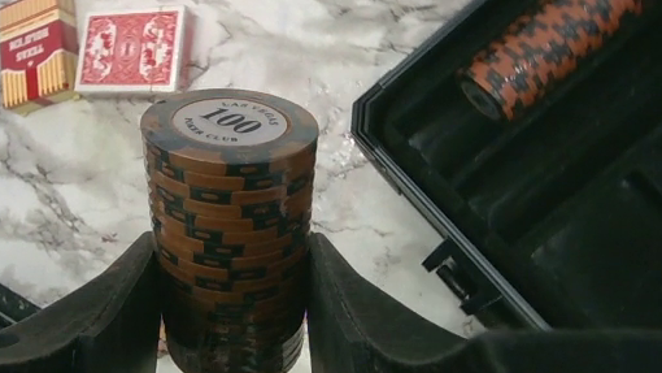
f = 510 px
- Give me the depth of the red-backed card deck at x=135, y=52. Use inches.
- About 14.8 in.
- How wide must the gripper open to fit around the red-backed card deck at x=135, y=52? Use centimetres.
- About 6.3 cm.
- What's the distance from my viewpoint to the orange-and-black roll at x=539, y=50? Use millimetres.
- About 246 mm.
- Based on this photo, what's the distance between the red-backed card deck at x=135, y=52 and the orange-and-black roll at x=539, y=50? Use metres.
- About 0.265 m.
